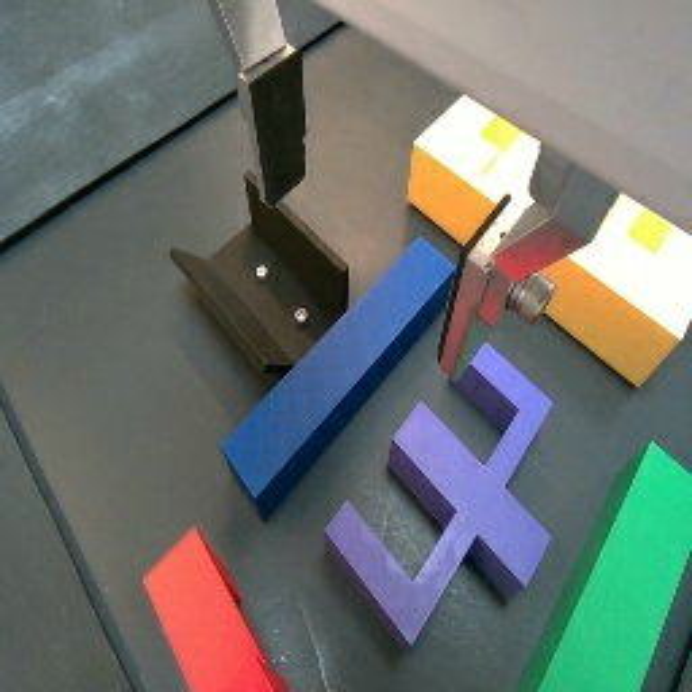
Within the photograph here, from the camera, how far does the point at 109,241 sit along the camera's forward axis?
15.59 inches

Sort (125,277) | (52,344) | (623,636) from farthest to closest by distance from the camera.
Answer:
1. (125,277)
2. (52,344)
3. (623,636)

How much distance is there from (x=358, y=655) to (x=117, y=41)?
47.6cm

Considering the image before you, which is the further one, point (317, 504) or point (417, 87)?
point (417, 87)

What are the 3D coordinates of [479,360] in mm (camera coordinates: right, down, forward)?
(101, 8, 301)

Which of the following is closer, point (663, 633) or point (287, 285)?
point (663, 633)

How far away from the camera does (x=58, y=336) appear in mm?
350

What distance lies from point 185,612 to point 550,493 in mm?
240

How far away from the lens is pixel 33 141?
396 mm

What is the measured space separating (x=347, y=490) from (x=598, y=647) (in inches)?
6.15

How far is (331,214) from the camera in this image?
0.410m

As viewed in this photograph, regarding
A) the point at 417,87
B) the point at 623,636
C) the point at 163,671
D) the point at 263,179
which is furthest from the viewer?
the point at 417,87

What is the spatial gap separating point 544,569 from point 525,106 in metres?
0.270

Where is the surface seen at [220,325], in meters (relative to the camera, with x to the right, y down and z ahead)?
(-0.099, -0.013, 0.353)

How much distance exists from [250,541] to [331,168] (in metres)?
0.289

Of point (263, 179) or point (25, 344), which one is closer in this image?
point (263, 179)

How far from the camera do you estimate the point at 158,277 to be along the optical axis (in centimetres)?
37.7

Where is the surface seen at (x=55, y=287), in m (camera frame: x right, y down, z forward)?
(-0.252, -0.039, 0.373)

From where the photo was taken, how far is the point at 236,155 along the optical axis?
449 mm

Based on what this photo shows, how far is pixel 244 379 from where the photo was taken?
0.331m

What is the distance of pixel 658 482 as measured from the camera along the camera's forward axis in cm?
25.7

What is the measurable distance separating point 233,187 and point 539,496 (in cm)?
34.4

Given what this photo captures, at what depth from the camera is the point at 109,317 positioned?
358 millimetres
